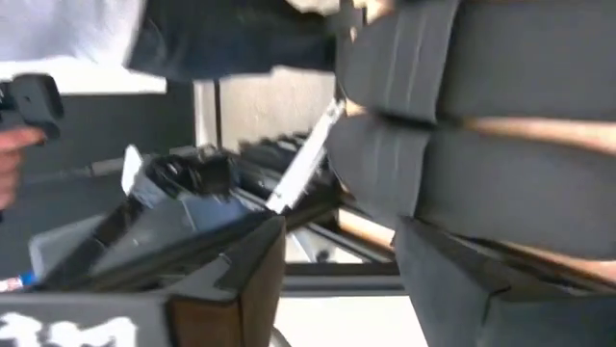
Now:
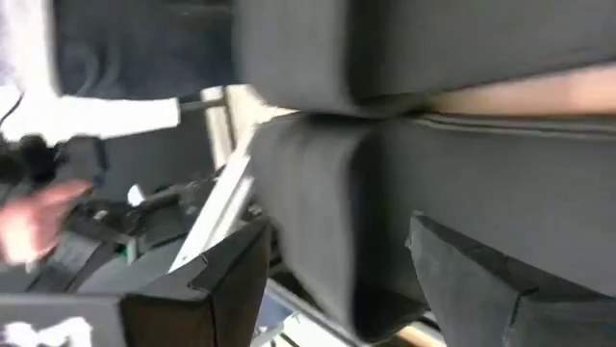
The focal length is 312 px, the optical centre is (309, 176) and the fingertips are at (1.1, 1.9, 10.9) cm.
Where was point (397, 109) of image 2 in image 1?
[445, 123]
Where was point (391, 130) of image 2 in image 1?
[444, 137]
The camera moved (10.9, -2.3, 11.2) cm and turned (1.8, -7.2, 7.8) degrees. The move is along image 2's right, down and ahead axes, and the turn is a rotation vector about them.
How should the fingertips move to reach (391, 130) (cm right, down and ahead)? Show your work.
Same point in image 1: (444, 137)
Lens distortion: small
Without the rotation = (444, 137) rotated by (-1.8, 7.2, -7.8) degrees = (486, 123)
Disparity in x = 486 - 391 = 95 px
Pixels from centre = 486 - 309 = 177 px
Depth = (focal length * move right - pixels from centre * move ahead) / disparity = (312 * 10.9 - 177 * 11.2) / 95 = (3400.8 - 1982.4) / 95 = 1418.4 / 95 = 14.9 cm
Right of the camera = (x - centre x) * depth / focal length = (391 - 309) * 14.9 / 312 = 3.9 cm
Down from the camera = (y - centre y) * depth / focal length = (130 - 176) * 14.9 / 312 = -2.2 cm
Offset = (right, down, depth) - fingertips = (3.9, -2.2, 14.9) - (1.1, 1.9, 10.9) = (2.8, -4.1, 4.0) cm
Between the fingers? no
